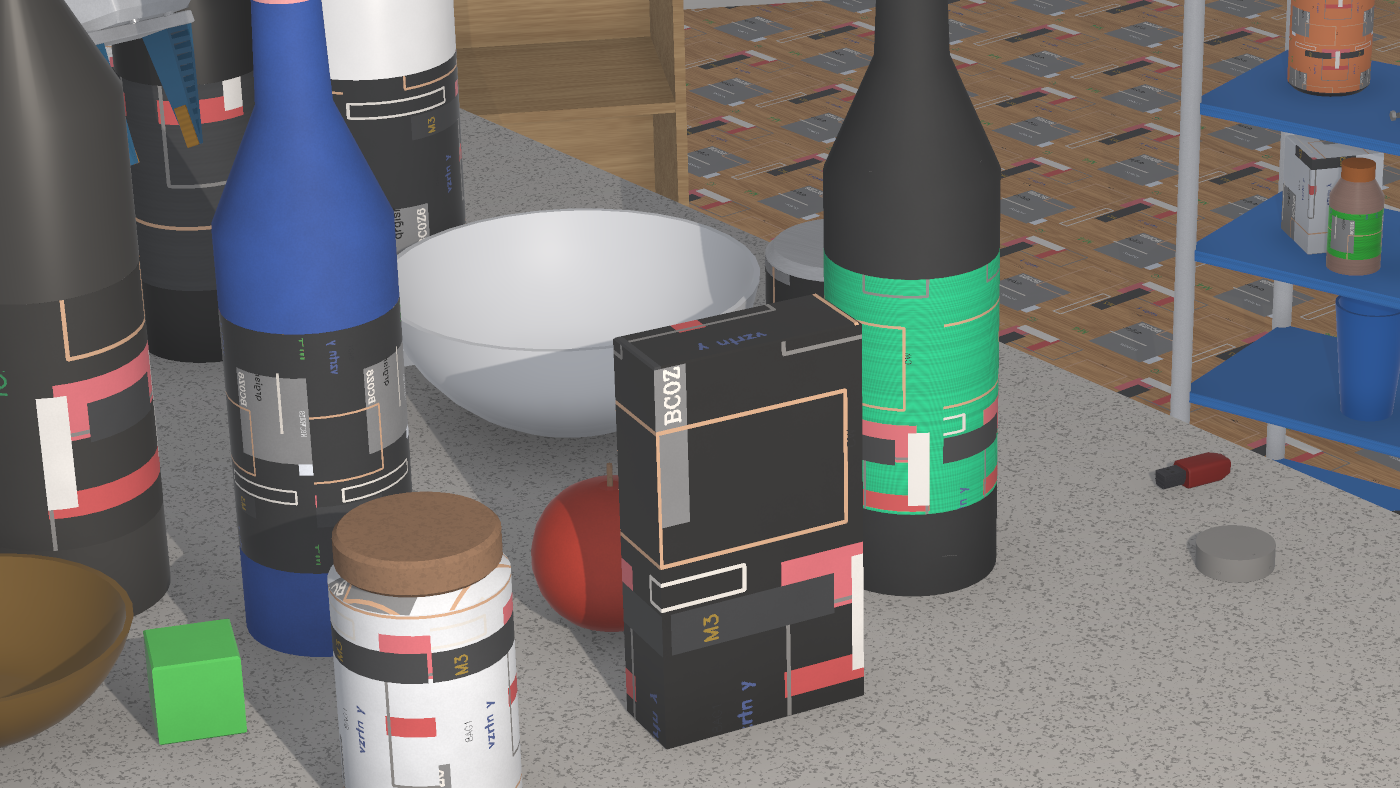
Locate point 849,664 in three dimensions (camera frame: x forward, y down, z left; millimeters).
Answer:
(1405, 112, -62)

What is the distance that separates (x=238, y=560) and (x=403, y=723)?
276mm

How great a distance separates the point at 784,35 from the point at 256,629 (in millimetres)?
3271

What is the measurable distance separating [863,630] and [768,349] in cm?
14.1

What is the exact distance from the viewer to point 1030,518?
1565mm

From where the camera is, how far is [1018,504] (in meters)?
1.578

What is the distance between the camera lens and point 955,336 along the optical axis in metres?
1.450

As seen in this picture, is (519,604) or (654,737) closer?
(654,737)

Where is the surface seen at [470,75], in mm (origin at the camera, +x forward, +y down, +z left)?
(3546, -332, 239)

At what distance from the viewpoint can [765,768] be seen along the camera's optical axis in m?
1.363

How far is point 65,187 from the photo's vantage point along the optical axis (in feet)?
4.619

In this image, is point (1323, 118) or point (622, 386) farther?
point (1323, 118)

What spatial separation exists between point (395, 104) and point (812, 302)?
392mm

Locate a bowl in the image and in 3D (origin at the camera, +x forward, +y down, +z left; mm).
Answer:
(557, 306), at (1750, -45, 73)

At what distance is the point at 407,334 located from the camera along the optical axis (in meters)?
1.625

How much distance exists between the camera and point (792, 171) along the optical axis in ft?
13.705

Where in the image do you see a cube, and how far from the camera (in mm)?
[195, 681], 1383 mm

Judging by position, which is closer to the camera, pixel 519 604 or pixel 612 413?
pixel 519 604

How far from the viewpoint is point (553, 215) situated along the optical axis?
1.752 metres
